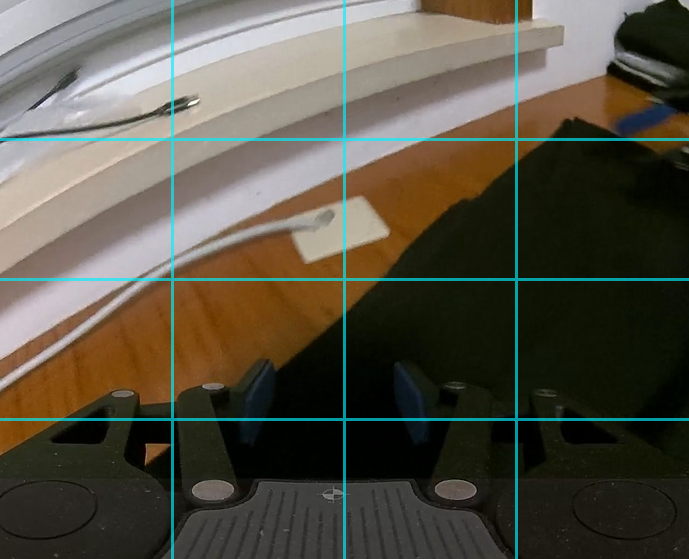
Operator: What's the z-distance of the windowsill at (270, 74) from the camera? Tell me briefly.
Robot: I'd say 26.6 cm.
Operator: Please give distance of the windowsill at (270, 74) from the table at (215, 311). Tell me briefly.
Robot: Estimated: 17.0 cm.
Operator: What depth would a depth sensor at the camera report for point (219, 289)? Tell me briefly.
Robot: Approximately 27.4 cm.
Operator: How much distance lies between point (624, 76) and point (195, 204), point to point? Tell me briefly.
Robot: About 68.6 cm.
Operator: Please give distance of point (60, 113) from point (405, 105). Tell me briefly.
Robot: Somewhere around 29.0 cm.
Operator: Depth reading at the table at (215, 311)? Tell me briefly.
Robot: 26.0 cm from the camera.
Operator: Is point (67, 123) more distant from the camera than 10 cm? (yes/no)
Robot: Yes.
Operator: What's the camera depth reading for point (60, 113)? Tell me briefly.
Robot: 22.6 cm from the camera.
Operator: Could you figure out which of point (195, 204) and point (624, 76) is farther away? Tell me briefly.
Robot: The farther one is point (624, 76).
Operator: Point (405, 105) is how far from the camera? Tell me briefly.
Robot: About 35.4 cm.
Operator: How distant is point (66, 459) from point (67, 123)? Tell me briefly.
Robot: ~25.4 cm
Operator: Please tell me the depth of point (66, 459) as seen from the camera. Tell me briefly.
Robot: I'd say 5.8 cm.
